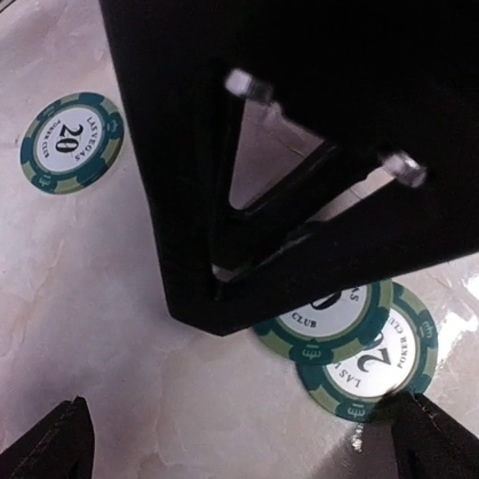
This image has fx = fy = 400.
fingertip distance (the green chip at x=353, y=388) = 3.1 centimetres
